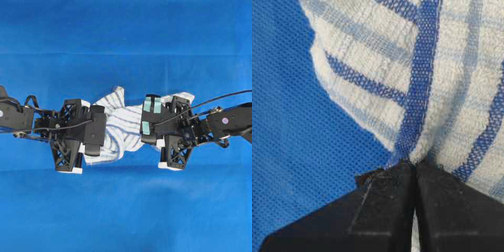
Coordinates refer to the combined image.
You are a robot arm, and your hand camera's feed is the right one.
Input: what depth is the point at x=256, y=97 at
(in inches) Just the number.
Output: 7.2
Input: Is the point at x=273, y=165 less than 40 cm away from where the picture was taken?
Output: yes
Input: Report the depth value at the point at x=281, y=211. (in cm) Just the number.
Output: 18.0
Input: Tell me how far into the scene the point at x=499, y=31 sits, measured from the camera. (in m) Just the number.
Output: 0.161
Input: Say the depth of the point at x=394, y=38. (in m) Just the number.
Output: 0.164
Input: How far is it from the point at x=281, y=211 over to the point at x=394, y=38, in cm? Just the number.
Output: 7.3
